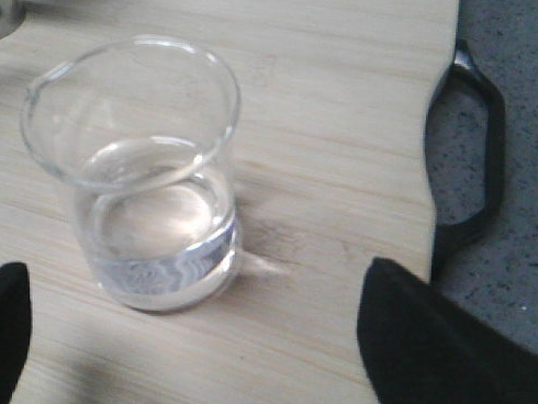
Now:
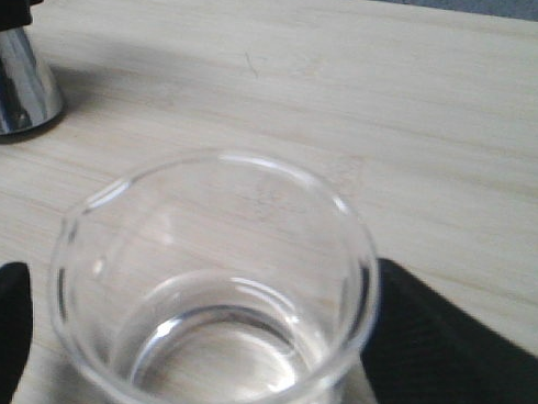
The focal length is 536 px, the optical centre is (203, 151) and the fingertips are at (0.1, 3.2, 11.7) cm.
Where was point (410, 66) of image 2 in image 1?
out of view
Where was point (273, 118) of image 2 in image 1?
[204, 27]
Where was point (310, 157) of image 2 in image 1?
[232, 58]
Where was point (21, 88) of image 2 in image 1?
out of view
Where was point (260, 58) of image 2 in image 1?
out of view
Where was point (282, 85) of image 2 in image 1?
out of view
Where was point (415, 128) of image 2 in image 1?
[320, 30]
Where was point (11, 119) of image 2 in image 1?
out of view
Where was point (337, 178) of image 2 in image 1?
[254, 73]
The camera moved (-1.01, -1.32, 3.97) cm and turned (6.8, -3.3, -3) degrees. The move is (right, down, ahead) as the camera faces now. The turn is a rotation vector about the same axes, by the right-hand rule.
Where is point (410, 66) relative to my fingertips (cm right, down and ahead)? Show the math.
In image 1: out of view, so can't triangulate
Depth by eye ≈ 22.3 cm
Right of the camera = (x - centre x) · depth / focal length = (410 - 203) · 22.3 / 536 = 8.6 cm
Down from the camera = (y - centre y) · depth / focal length = (66 - 151) · 22.3 / 536 = -3.5 cm
Offset = (right, down, depth) - fingertips = (8.6, -3.5, 22.3) - (0.1, 3.2, 11.7) = (8.5, -6.7, 10.6) cm
Would closing now pinch that exact spot? no
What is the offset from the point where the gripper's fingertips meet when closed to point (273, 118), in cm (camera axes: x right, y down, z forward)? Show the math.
In image 1: (204, 27)
Lens distortion: small
With the camera's turn undone = (204, 27) rotated by (-6.8, 3.3, 3) degrees = (239, 93)
Shift in x = 239 - 273 = -34 px
Pixels from centre = 239 - 203 = 36 px
Depth = (focal length · move right - pixels from centre · move ahead) / shift = (536 · (-1.01) - 36 · 3.97) / (-34) = (-541.36 - 142.92) / (-34) = -684.28 / (-34) = 20.1 cm
Right of the camera = (x - centre x) · depth / focal length = (273 - 203) · 20.1 / 536 = 2.6 cm
Down from the camera = (y - centre y) · depth / focal length = (118 - 151) · 20.1 / 536 = -1.2 cm
Offset = (right, down, depth) - fingertips = (2.6, -1.2, 20.1) - (0.1, 3.2, 11.7) = (2.5, -4.4, 8.4) cm
Would closing now pinch that exact spot? no
